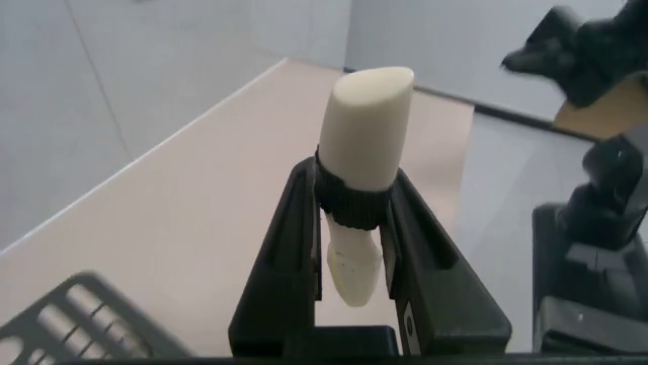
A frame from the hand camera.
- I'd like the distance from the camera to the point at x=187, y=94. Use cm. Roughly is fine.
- roughly 74 centimeters
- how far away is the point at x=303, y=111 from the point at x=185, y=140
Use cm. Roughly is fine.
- roughly 30 centimeters
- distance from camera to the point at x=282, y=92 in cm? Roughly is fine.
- roughly 92 centimeters
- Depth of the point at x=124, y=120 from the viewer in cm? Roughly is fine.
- roughly 61 centimeters
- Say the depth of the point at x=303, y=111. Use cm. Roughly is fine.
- roughly 85 centimeters
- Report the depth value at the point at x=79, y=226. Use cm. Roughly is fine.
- roughly 52 centimeters
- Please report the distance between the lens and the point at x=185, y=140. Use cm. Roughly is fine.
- roughly 71 centimeters
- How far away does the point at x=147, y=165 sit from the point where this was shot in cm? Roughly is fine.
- roughly 63 centimeters
